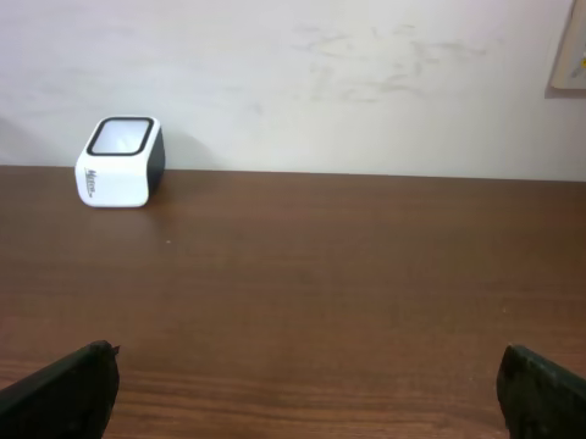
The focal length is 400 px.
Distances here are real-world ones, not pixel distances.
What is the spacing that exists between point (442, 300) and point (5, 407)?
358 millimetres

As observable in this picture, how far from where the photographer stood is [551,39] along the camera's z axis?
0.516 metres

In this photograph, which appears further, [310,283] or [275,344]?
[310,283]

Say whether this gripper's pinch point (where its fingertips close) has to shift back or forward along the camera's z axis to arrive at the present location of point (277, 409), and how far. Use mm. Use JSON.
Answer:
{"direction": "forward", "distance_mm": 175}

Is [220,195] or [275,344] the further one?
[220,195]

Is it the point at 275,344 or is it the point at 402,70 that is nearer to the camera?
the point at 275,344

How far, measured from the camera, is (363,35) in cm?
53.1

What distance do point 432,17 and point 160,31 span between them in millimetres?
368

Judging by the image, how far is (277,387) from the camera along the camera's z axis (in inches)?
11.25

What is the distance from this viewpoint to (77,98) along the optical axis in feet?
1.966

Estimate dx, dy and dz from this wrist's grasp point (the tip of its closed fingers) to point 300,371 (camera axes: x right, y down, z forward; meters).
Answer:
(0.003, 0.080, 0.203)

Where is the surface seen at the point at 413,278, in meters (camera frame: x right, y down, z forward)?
(0.122, 0.060, 0.396)

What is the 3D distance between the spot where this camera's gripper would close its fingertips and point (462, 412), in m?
0.227

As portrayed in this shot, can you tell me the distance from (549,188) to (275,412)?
0.549m

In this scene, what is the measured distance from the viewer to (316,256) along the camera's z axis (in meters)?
0.429

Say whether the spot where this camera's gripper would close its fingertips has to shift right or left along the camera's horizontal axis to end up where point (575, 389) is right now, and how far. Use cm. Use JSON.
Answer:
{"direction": "right", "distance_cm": 4.7}

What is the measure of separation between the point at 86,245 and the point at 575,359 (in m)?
0.484

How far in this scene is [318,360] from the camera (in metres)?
0.307

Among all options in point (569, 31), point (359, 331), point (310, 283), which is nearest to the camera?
point (359, 331)

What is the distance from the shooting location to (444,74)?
0.549 m

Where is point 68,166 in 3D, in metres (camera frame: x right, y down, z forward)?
(-0.363, -0.086, 0.651)

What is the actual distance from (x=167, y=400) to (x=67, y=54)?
519 millimetres

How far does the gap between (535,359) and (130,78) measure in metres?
0.621

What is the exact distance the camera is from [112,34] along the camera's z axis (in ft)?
1.809

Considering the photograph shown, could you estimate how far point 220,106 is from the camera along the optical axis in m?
0.593

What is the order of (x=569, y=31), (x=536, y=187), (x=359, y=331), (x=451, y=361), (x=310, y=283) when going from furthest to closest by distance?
(x=536, y=187), (x=569, y=31), (x=310, y=283), (x=359, y=331), (x=451, y=361)

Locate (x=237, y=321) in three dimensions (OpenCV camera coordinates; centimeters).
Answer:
(-4.8, 8.8, 34.5)
